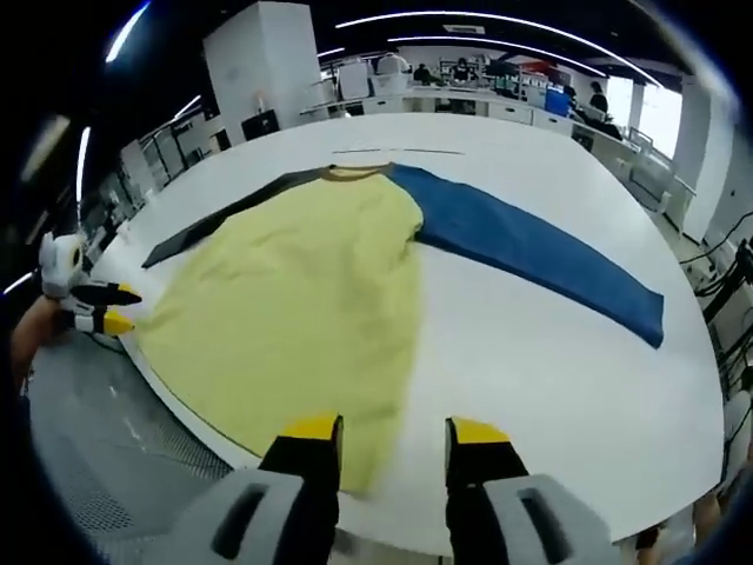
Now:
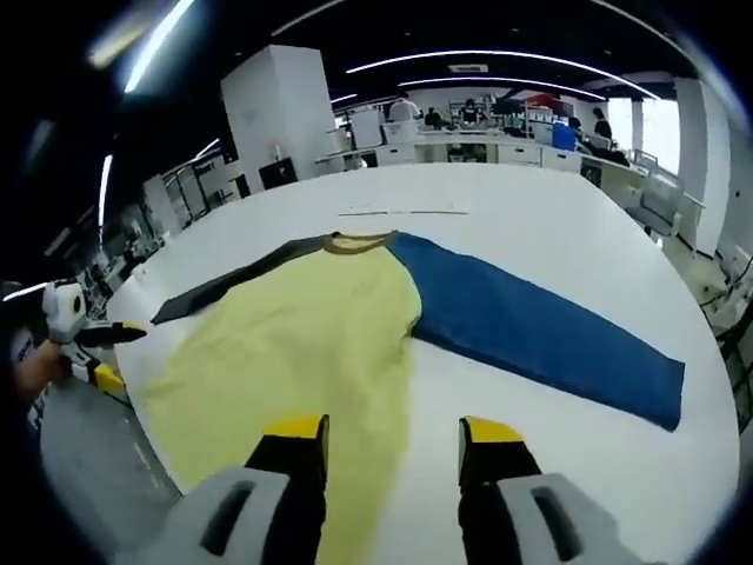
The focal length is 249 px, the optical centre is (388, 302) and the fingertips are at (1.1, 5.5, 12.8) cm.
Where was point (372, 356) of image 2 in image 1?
[379, 256]
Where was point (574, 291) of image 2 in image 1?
[565, 224]
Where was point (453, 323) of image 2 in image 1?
[453, 232]
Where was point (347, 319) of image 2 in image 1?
[352, 229]
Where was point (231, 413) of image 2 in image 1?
[236, 326]
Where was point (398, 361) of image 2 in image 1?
[404, 261]
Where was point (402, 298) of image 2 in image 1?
[404, 212]
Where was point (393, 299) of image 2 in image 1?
[395, 213]
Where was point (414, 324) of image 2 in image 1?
[417, 231]
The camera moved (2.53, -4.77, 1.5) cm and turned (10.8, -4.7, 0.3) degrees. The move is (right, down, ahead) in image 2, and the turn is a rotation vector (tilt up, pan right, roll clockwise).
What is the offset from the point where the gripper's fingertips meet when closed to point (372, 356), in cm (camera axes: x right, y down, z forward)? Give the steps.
Same point in image 1: (379, 256)
Lens distortion: small
Without the rotation = (379, 256) rotated by (-10.8, 4.7, -0.3) degrees = (399, 303)
Shift in y = 303 - 356 = -53 px
Pixels from centre = 303 - 302 = 1 px
Depth = (focal length · move down - pixels from centre · move ahead) / shift = (249 · (-4.77) - 1 · 1.5) / (-53) = (-1187.73 - 1.5) / (-53) = -1189.23 / (-53) = 22.4 cm
Right of the camera = (x - centre x) · depth / focal length = (372 - 388) · 22.4 / 249 = -1.4 cm
Down from the camera = (y - centre y) · depth / focal length = (356 - 302) · 22.4 / 249 = 4.9 cm
Offset = (right, down, depth) - fingertips = (-1.4, 4.9, 22.4) - (1.1, 5.5, 12.8) = (-2.5, -0.6, 9.6) cm
Is that point where the fingertips would close? no
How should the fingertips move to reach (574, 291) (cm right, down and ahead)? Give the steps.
Same point in image 1: (565, 224)
Lens distortion: too large to triangulate
Depth ≈ 24.2 cm
Right of the camera ≈ 22.8 cm
Down from the camera ≈ -1.4 cm
Offset = (right, down, depth) - fingertips = (22.8, -1.4, 24.2) - (1.1, 5.5, 12.8) = (21.7, -6.9, 11.4) cm
Is that point where the fingertips would close? no
